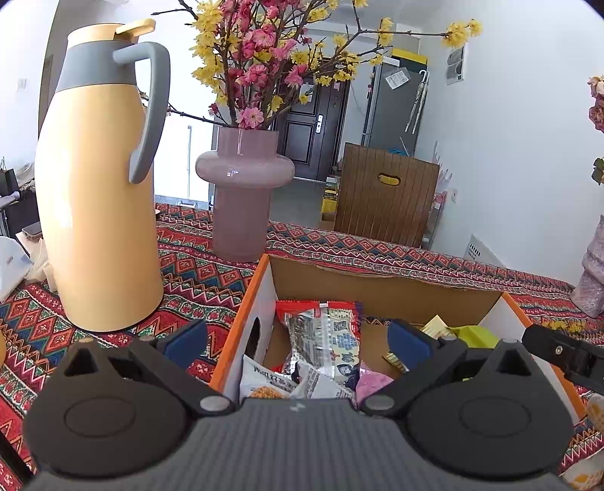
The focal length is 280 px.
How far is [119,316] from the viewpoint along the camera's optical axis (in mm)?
249

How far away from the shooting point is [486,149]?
4.196 feet

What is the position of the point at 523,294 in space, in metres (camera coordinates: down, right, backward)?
(0.092, 0.485, -0.460)

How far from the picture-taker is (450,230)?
65.72 inches

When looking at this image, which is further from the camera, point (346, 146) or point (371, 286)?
point (346, 146)

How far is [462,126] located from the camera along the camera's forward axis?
158.6 centimetres

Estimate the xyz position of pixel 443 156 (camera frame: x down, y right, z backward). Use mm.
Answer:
(-745, 1139, -1914)

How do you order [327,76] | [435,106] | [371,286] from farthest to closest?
[435,106] → [327,76] → [371,286]

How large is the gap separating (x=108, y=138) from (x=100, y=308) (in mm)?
166

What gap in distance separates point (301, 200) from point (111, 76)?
338.6 cm

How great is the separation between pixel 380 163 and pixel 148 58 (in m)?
1.013

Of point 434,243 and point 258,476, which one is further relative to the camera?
point 434,243

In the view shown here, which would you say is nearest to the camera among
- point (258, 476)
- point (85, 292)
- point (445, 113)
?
point (258, 476)

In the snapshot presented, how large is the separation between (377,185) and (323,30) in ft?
12.264

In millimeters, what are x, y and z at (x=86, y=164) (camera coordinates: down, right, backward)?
(-73, -178, -179)

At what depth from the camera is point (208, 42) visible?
21.1 cm

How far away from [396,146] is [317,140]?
1.985m

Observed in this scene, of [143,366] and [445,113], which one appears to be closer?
[143,366]

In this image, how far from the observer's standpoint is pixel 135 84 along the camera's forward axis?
0.203 metres

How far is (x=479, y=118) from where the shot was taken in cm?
134.1

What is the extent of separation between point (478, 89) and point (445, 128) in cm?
56.8

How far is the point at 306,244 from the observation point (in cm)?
52.8

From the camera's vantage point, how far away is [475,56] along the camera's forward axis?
4.216 feet
